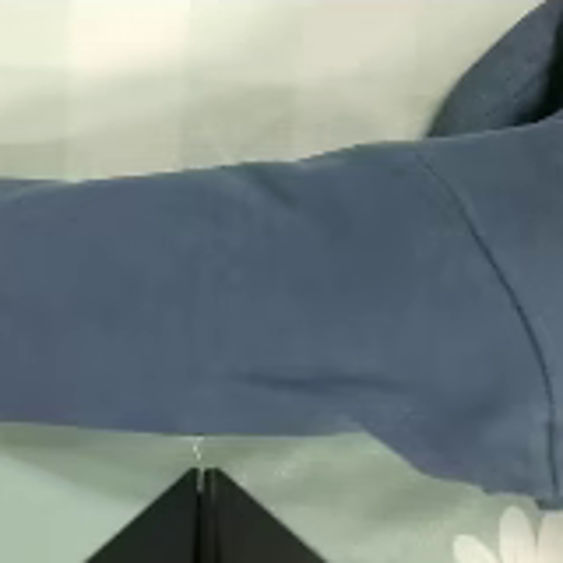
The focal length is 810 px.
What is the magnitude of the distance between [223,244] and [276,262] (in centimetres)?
1.7

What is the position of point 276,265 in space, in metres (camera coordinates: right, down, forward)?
(-0.002, -0.005, 0.237)

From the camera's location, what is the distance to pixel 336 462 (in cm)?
32.7

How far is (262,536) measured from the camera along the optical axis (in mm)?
149

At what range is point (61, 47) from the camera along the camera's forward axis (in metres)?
0.285

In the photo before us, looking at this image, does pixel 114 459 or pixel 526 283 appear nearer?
pixel 526 283

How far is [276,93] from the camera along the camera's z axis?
300mm

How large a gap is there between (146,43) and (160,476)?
0.166 meters

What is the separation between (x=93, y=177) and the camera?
0.295 metres

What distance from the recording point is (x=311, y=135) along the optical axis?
0.999 ft

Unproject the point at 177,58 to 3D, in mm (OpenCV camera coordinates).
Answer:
(-37, -80, 292)

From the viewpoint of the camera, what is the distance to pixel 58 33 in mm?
284

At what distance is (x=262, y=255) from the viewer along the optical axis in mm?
237

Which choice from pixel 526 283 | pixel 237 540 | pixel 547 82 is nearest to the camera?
pixel 237 540

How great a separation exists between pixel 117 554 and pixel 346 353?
0.112 meters

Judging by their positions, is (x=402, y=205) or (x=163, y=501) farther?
(x=402, y=205)

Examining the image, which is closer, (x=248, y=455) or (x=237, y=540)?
(x=237, y=540)

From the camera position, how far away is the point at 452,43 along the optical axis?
1.013ft

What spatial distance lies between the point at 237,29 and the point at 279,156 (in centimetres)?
4.7

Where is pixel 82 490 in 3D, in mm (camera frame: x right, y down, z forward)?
(-80, 84, 314)

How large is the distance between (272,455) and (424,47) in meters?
0.165

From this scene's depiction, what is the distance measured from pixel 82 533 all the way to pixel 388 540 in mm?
127

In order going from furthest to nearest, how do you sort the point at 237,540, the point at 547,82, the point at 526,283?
1. the point at 547,82
2. the point at 526,283
3. the point at 237,540
